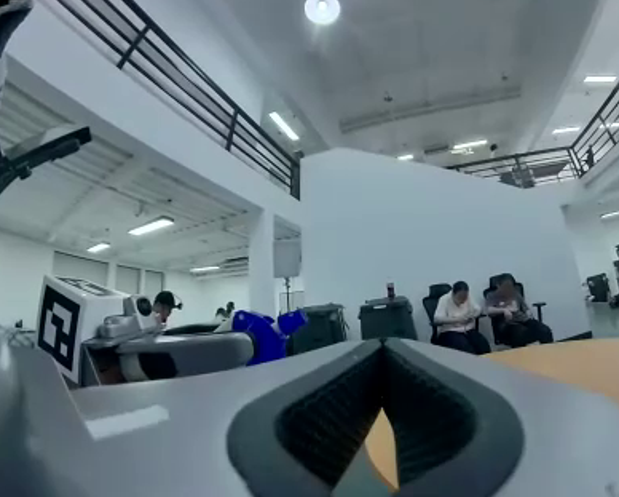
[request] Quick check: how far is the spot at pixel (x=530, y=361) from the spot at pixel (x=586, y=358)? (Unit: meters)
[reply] 0.17
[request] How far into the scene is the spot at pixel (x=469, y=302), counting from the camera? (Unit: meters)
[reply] 1.91
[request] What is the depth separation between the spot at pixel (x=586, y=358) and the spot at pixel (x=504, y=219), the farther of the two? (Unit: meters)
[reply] 1.71
